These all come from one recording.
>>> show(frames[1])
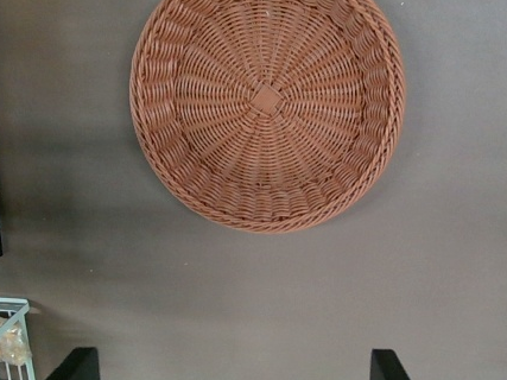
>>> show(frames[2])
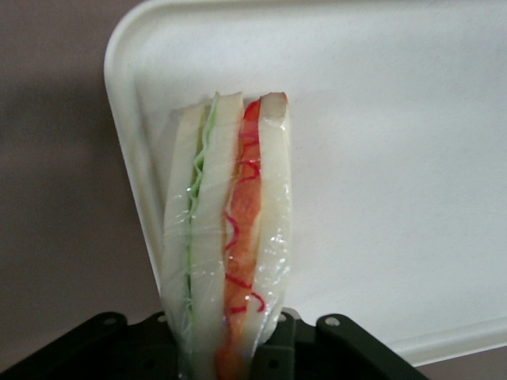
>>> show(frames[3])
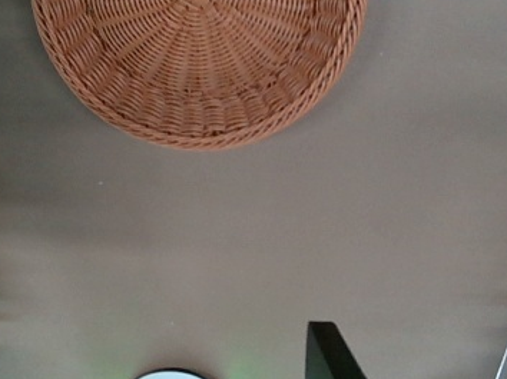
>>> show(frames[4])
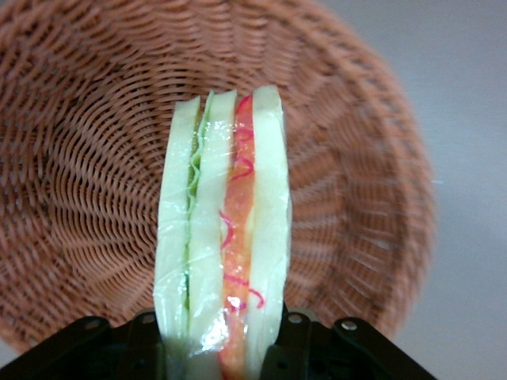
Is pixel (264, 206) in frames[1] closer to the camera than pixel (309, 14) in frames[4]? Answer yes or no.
no
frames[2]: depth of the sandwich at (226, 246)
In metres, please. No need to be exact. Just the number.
0.10
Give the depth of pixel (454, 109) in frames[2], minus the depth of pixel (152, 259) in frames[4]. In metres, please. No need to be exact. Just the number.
-0.05
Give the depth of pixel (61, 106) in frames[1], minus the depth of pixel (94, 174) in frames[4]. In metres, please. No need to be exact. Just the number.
0.36
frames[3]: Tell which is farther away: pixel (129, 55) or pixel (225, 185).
pixel (225, 185)
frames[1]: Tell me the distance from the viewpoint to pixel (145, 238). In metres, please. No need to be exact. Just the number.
0.62
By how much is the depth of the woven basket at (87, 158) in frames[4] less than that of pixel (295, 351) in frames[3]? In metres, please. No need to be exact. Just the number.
0.52
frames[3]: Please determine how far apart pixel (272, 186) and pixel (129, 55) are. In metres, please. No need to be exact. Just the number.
0.21
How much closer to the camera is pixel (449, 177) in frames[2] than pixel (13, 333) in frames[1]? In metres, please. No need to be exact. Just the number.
0.43
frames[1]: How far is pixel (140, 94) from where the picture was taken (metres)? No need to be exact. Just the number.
0.51
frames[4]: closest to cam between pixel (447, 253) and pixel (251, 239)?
pixel (251, 239)
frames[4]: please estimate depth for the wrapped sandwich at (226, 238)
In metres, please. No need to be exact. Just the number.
0.11
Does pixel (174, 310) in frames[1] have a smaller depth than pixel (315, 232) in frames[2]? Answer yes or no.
no
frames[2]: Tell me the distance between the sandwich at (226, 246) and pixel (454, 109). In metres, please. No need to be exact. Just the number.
0.16
